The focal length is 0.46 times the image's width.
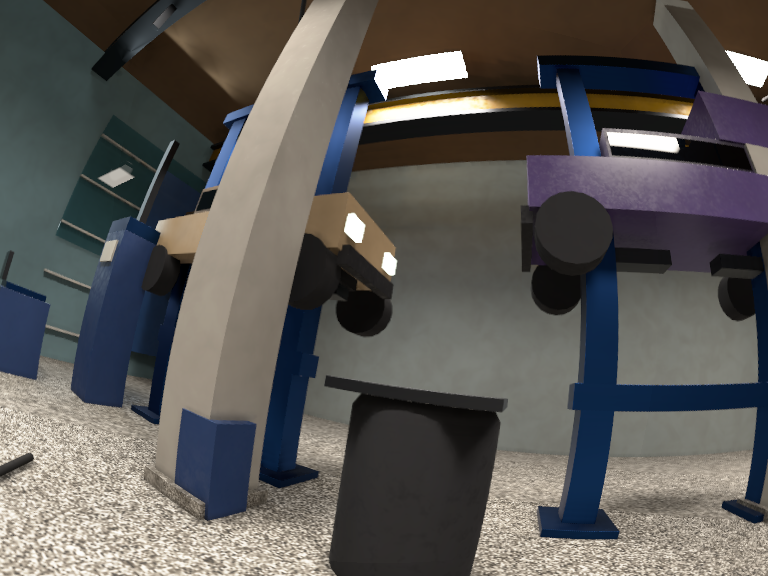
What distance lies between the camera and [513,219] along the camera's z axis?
5.206 metres

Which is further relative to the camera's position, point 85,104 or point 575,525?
point 85,104

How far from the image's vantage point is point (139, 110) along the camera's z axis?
13.597 feet

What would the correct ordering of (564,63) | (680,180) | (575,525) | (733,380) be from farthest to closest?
1. (733,380)
2. (564,63)
3. (680,180)
4. (575,525)

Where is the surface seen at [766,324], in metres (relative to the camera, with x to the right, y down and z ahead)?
(2.456, 0.234, 1.264)

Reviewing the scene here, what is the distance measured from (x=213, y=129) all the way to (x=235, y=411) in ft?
20.191

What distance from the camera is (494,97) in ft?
12.445

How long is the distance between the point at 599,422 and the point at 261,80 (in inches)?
224.87

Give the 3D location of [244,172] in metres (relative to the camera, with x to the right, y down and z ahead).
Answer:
(-0.722, -0.598, 1.649)

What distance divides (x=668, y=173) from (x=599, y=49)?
276.1 cm

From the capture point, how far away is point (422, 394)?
3.291ft

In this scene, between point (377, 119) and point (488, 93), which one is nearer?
point (488, 93)

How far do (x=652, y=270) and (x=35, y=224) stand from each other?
636.9 cm

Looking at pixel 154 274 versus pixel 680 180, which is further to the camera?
pixel 154 274

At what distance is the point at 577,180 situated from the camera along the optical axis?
1743 millimetres

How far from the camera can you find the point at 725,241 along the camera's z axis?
1.519 metres

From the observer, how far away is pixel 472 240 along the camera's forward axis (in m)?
5.358

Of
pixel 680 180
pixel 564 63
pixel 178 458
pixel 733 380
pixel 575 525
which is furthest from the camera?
pixel 733 380

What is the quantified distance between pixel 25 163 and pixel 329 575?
17.744ft

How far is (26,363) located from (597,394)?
4.335 meters

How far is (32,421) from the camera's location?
1207 millimetres

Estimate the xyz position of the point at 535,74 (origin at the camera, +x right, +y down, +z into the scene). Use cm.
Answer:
(196.6, -277.1, 366.3)

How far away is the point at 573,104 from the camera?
2.158 metres
